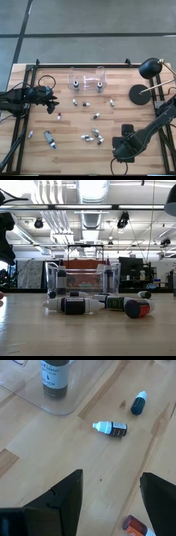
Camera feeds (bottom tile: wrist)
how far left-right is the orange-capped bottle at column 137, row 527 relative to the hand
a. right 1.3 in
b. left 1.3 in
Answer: a. right 1.3 in
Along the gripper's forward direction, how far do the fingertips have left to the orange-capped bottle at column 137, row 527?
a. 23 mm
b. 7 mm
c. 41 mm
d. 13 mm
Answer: c. 41 mm
